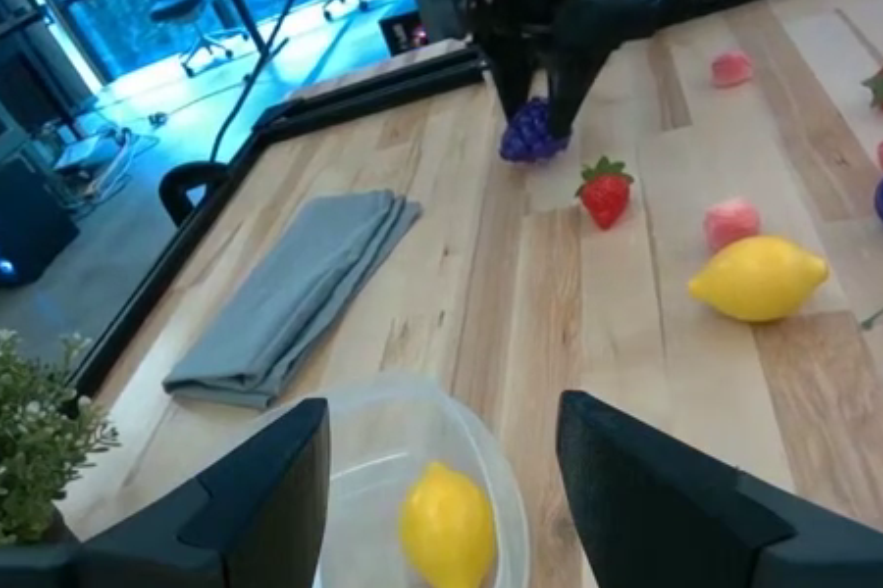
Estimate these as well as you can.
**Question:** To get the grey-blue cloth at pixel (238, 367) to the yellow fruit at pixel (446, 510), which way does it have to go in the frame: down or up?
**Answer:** down

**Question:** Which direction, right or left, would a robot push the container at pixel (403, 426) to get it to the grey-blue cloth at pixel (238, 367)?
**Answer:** left

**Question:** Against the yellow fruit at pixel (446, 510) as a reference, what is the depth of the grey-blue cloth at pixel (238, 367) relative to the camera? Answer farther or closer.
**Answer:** farther

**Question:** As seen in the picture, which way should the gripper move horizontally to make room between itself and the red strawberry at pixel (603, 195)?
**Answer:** left

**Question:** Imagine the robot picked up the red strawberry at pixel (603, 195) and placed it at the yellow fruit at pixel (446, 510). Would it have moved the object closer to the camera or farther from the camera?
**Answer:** closer

